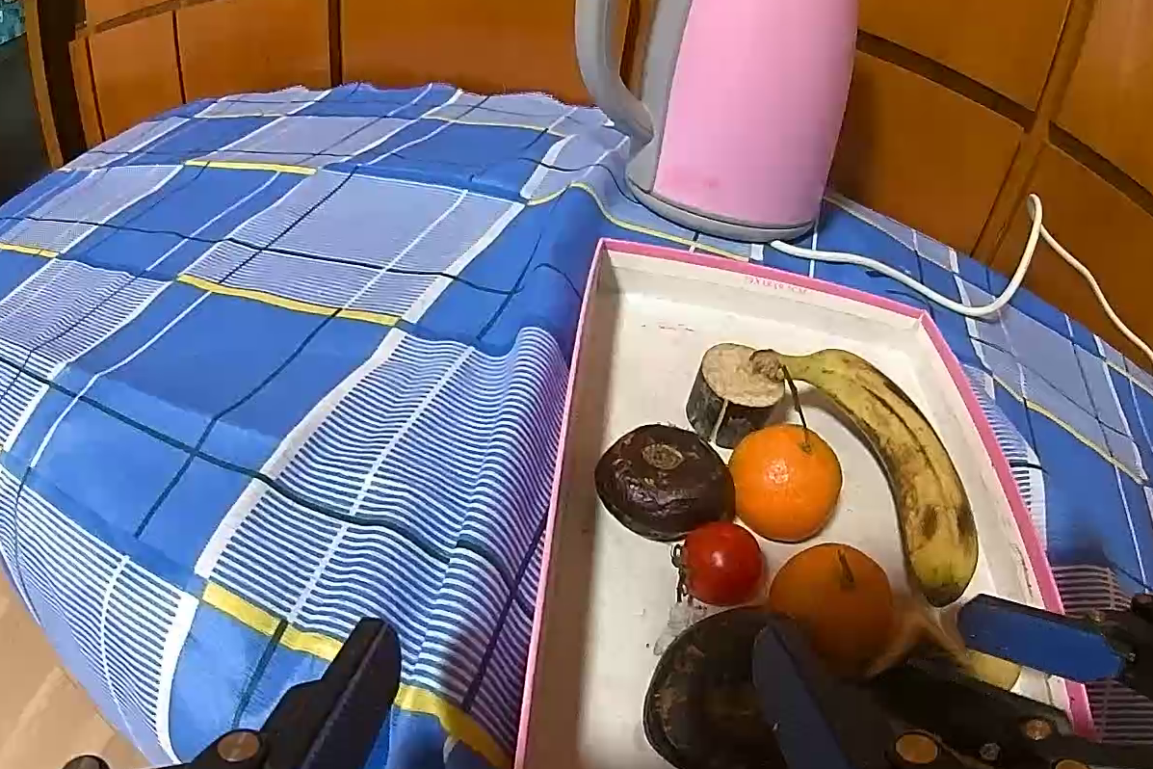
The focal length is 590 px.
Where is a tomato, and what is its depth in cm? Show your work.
Pixel: (721, 558)
Endpoints: (681, 575), (760, 552)
Span in the image = sqrt((760 - 681)**2 + (575 - 552)**2) = 82 px
True span ~ 2.5 cm
Distance = focal length * true span / span in the image = 590 * 2.5 / 82 = 18.0 cm
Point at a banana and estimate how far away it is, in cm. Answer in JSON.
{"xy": [935, 515], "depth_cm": 18.4}
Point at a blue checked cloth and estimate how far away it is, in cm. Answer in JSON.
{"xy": [240, 384], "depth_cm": 22.8}
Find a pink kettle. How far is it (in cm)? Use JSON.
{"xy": [732, 127], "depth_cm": 30.1}
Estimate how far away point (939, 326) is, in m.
0.317
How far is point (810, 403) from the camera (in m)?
0.251
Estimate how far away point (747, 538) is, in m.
0.173
